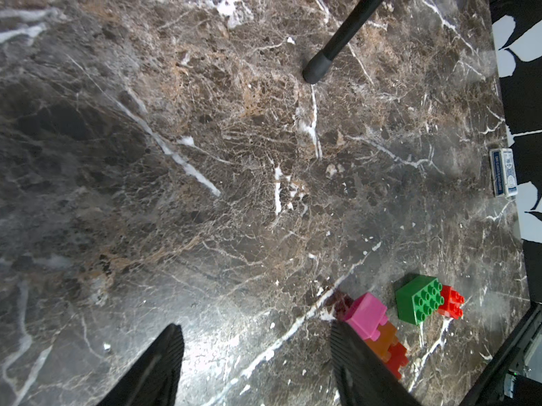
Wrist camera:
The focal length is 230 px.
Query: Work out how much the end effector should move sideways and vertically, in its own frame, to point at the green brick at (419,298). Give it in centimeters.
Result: Go 18.7 centimeters to the right and 12.1 centimeters down.
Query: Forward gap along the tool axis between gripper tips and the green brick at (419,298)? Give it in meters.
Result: The green brick at (419,298): 0.124 meters.
